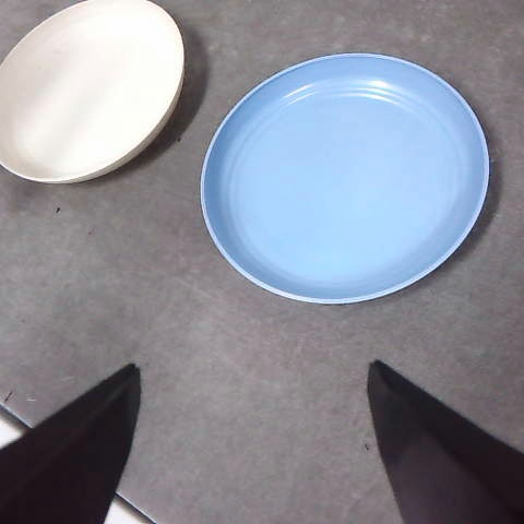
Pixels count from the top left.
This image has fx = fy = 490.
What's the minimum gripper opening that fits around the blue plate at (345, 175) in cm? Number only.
19.8
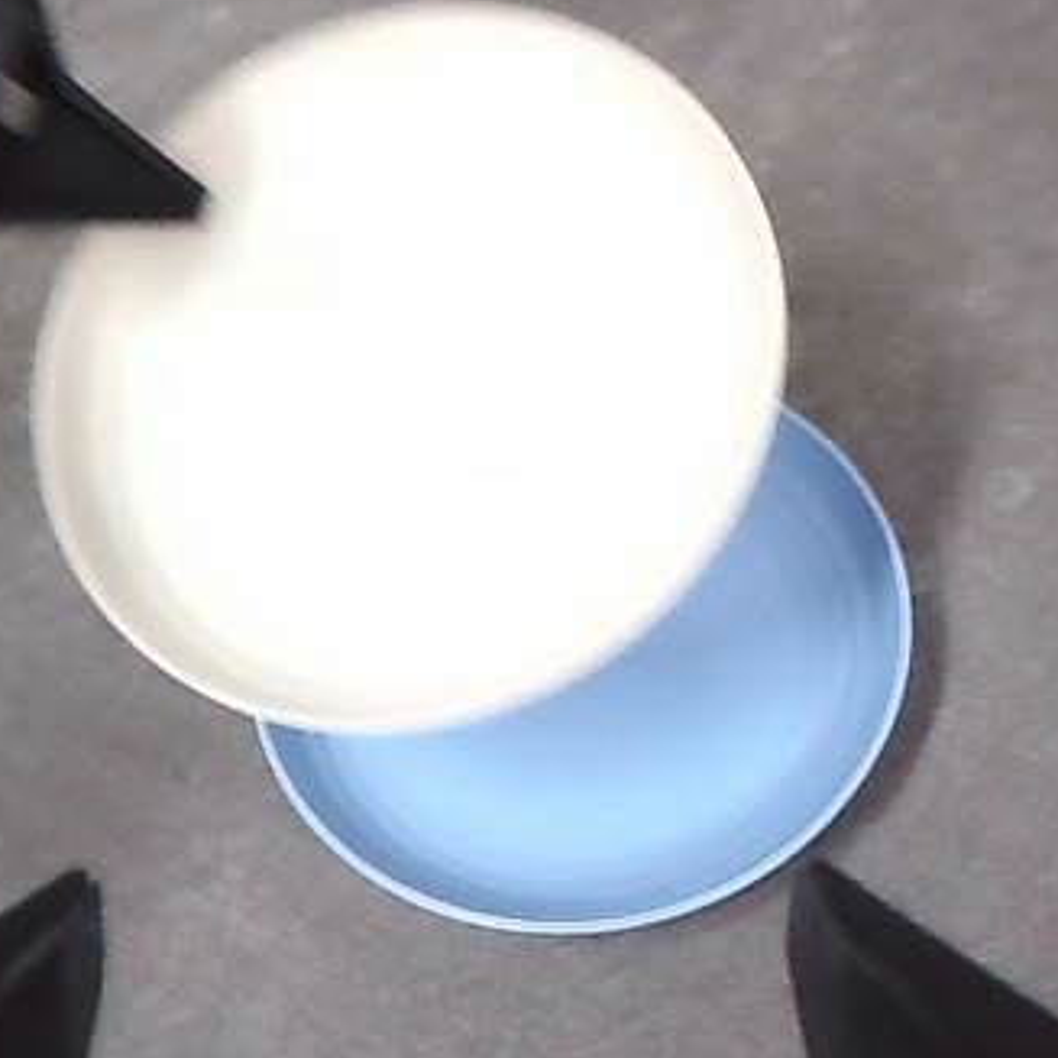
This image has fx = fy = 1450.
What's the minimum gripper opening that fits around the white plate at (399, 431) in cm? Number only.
19.4
